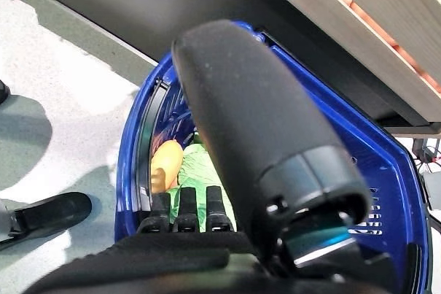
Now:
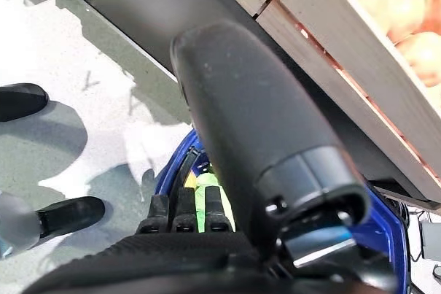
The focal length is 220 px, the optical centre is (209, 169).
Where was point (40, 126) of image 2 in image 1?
[5, 121]
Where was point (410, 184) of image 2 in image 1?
[410, 112]
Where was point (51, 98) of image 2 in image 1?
[12, 92]
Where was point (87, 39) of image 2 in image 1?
[44, 27]
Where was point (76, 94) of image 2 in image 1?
[39, 84]
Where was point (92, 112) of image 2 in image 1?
[60, 101]
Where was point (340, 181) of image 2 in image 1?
on the gripper
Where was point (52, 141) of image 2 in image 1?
[20, 135]
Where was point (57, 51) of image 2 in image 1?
[13, 42]
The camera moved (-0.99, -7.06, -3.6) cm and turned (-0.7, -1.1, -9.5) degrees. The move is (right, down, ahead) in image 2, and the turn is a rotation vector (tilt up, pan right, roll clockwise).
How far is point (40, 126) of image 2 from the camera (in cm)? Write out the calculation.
Match in image 1: (5, 121)
Lens distortion: small
With the camera's turn undone = (5, 121) rotated by (0.7, 1.1, 9.5) degrees = (23, 87)
Shift in y = 87 - 126 = -39 px
Pixels from centre = 87 - 169 = -82 px
Depth = (focal length * move down - pixels from centre * move ahead) / shift = (220 * (-7.06) - (-82) * (-3.6)) / (-39) = (-1553.2 - 295.2) / (-39) = -1848.4 / (-39) = 47.4 cm
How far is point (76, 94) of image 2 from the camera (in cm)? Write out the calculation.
Match in image 1: (39, 84)
Lens distortion: small
With the camera's turn undone = (39, 84) rotated by (0.7, 1.1, 9.5) degrees = (61, 56)
Shift in y = 56 - 94 = -38 px
Pixels from centre = 56 - 169 = -113 px
Depth = (focal length * move down - pixels from centre * move ahead) / shift = (220 * (-7.06) - (-113) * (-3.6)) / (-38) = (-1553.2 - 406.8) / (-38) = -1960 / (-38) = 51.6 cm
